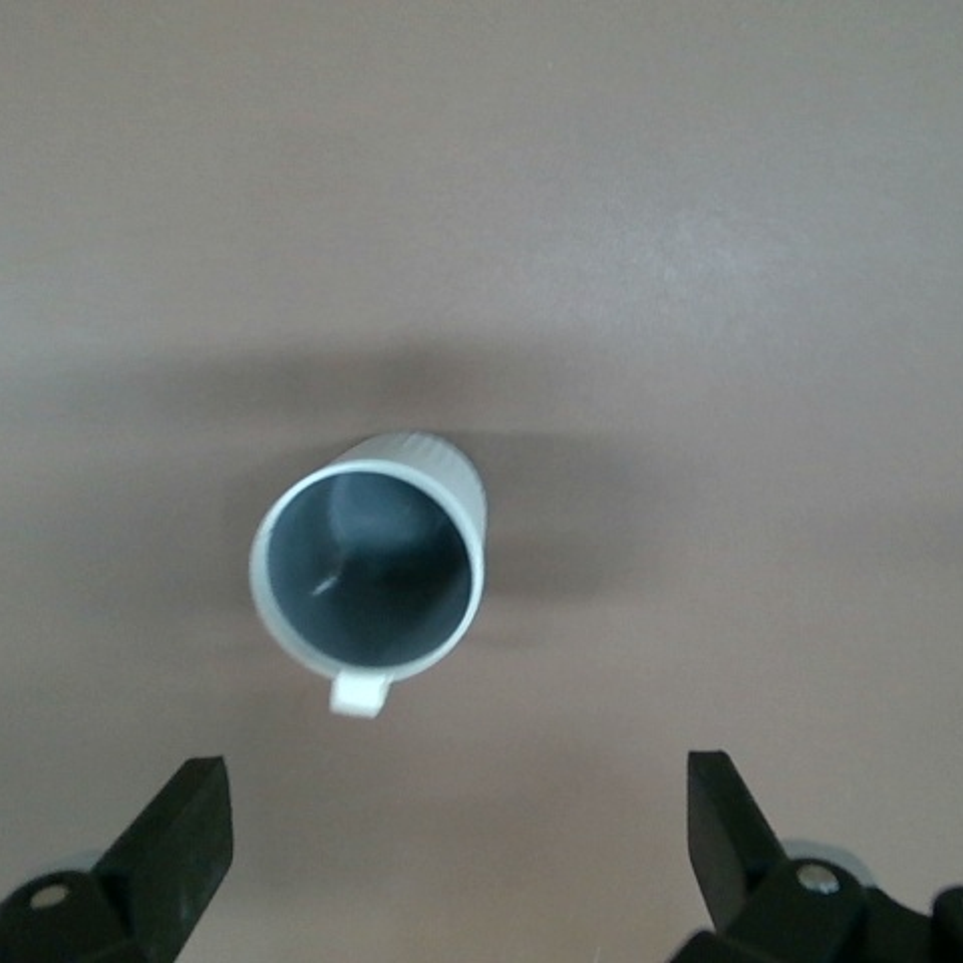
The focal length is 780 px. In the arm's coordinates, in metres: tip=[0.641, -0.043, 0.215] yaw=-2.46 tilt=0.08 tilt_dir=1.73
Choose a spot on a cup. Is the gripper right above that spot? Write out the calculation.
Cup: at (370, 550)
Where the gripper would land: (501, 525)
Offset right in the image ≈ -0.065 m
Offset up in the image ≈ -0.012 m
Image right, in the arm's axes = (cos(yaw), sin(yaw)) = (cos(-2.46), sin(-2.46)) = (-0.777, -0.630)
Image up, in the arm's axes = (-sin(yaw), cos(yaw)) = (0.630, -0.777)
Move = offset right × image right + offset up × image up = -0.065 × (-0.777, -0.630) + (-0.012) × (0.630, -0.777) = (0.043, 0.050) m
Target = tip + move = (0.641, -0.043) + (0.043, 0.050) = (0.684, 0.007) m
Distance to move = √(0.043² + 0.050²) = 0.066 m
Lined up (within 0.02 m)? 0.066 ≥ 0.02, so no
